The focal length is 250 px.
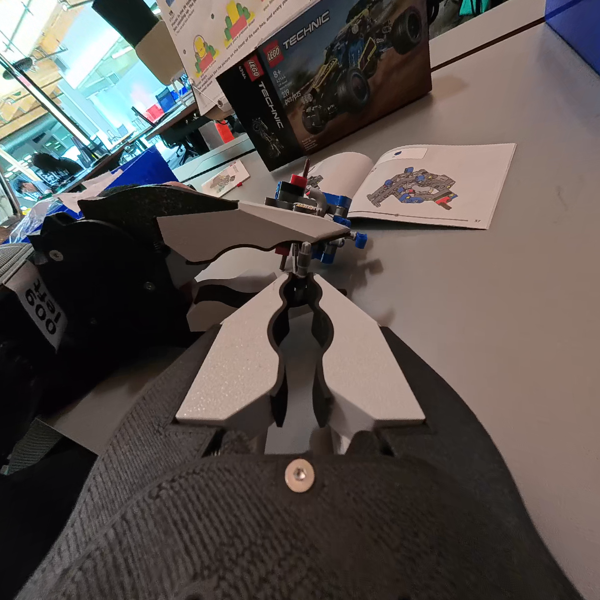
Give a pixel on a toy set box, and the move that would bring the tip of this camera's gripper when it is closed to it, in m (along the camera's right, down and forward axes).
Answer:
(341, 81), offset (0.055, -0.276, 0.182)

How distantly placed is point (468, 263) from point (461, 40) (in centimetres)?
48.6

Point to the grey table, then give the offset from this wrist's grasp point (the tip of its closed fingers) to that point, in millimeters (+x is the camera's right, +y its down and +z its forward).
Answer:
[487, 324], offset (106, 29, -10)

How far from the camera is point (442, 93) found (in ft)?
1.08

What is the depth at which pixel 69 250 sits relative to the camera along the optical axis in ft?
0.41

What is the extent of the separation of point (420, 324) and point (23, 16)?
23.721ft

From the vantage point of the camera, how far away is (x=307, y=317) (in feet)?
0.68

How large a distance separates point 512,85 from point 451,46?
23.3 cm

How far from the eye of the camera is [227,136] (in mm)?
3029

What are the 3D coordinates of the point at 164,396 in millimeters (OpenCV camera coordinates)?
(-37, 26, 68)

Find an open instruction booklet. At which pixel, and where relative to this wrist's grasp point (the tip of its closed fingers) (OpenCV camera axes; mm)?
(438,185), offset (122, -86, 68)

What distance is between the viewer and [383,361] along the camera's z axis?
0.08m

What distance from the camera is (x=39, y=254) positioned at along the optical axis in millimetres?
124

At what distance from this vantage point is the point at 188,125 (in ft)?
6.38

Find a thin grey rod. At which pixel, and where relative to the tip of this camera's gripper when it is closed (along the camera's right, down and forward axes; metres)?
[303, 258], offset (0.002, -0.008, -0.015)

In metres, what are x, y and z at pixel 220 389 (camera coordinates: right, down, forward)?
(-0.022, 0.025, 0.071)

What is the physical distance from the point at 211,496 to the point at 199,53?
66.2 cm

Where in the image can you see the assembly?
(324, 201)

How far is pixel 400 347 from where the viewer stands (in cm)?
8.5

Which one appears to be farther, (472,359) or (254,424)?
(472,359)

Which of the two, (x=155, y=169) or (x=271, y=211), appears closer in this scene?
(x=271, y=211)

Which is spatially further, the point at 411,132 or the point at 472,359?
the point at 411,132
